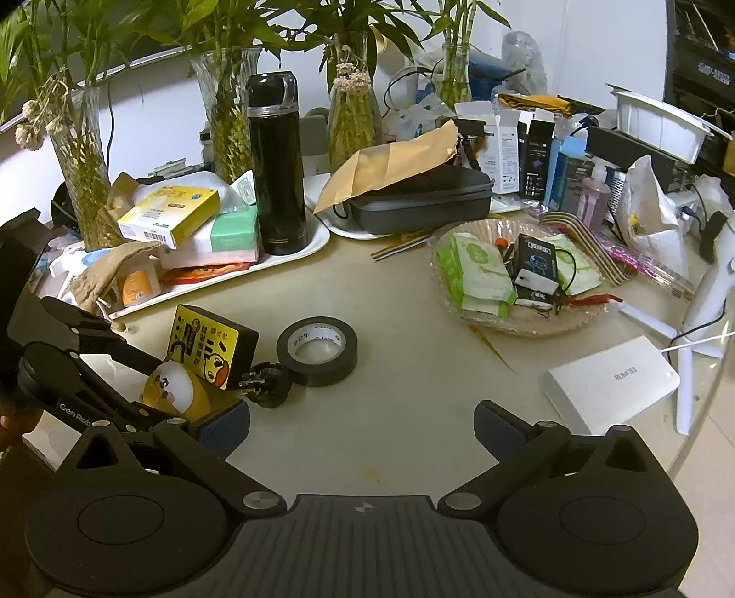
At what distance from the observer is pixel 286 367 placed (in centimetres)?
28.0

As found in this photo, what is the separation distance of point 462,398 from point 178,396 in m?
0.228

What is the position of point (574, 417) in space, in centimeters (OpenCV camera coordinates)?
(17.2, 8.0, 23.5)

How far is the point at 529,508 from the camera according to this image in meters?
0.051

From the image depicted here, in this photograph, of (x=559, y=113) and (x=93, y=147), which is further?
(x=559, y=113)

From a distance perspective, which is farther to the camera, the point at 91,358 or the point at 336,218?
the point at 336,218

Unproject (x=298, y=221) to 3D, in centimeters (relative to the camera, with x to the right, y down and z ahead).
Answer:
(-8.6, -12.9, 43.5)

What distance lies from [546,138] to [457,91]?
22.2 centimetres

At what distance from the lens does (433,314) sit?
361 mm

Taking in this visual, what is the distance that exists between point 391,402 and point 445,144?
0.301 m

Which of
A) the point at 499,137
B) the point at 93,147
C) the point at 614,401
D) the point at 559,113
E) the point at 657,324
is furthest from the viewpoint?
the point at 559,113

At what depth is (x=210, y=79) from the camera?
1.238ft

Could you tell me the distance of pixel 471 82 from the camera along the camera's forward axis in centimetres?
89.1

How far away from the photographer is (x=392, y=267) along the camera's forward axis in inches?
17.00

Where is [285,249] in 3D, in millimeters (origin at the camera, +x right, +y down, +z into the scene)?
(-104, -94, 445)

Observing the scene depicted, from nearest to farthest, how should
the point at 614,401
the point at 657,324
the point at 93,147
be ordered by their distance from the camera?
1. the point at 614,401
2. the point at 657,324
3. the point at 93,147

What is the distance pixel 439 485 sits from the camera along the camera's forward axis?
221mm

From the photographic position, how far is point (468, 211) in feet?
1.476

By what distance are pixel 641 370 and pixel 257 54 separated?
0.627m

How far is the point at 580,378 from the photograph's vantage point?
0.256m

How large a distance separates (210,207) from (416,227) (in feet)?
0.901

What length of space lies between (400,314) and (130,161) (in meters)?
0.972

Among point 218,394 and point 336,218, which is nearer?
point 218,394
